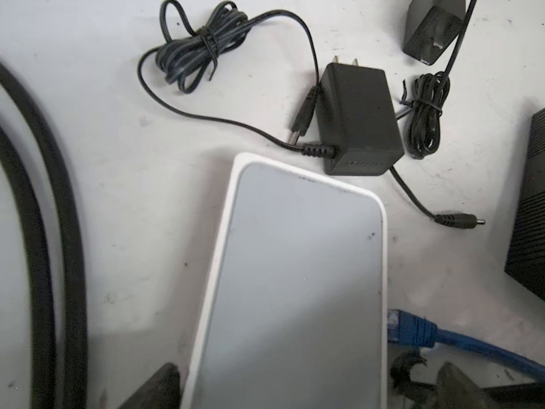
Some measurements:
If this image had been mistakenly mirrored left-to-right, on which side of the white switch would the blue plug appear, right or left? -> left
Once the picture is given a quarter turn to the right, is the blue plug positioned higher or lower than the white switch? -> lower
